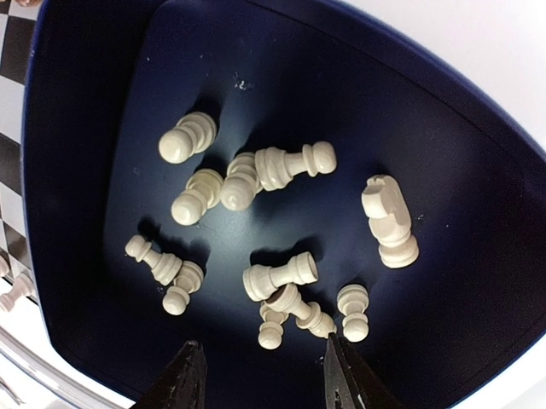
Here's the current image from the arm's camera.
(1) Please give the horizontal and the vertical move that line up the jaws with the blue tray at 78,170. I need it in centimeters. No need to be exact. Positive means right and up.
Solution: -7, +6
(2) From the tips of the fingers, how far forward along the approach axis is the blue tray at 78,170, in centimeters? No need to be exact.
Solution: 3
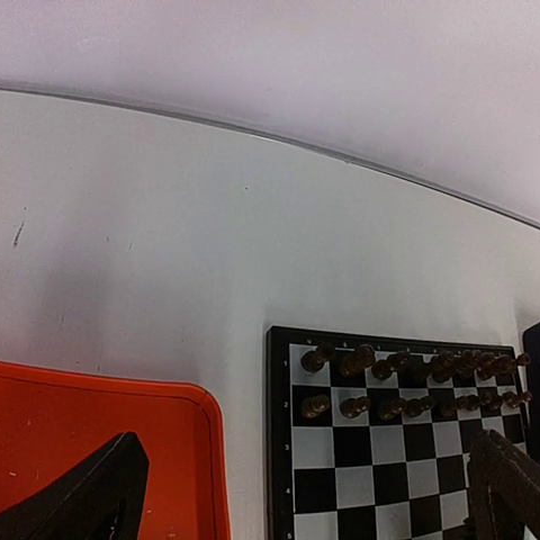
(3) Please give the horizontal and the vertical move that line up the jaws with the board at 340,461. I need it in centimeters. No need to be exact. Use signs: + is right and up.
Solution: +2, -15
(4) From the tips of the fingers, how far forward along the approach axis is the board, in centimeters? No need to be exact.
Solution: 11
